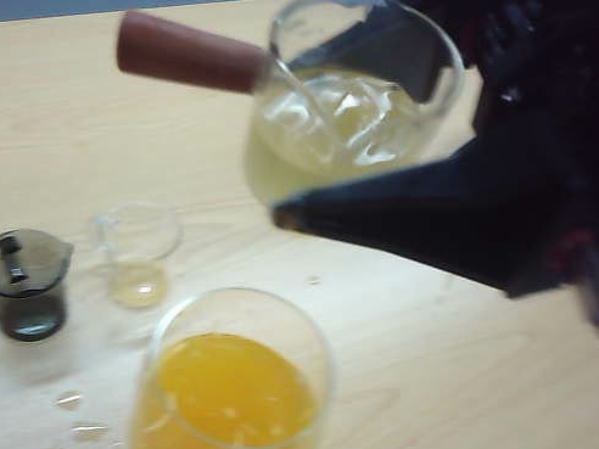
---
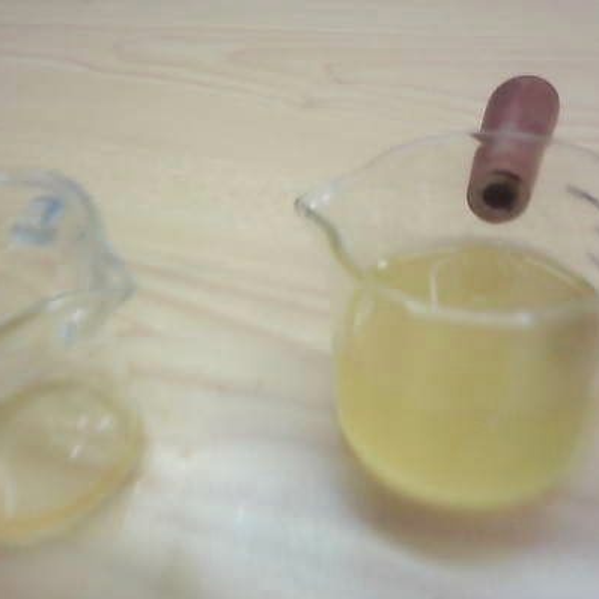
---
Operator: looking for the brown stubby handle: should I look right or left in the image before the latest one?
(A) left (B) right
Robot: A
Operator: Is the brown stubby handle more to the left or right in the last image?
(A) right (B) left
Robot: A
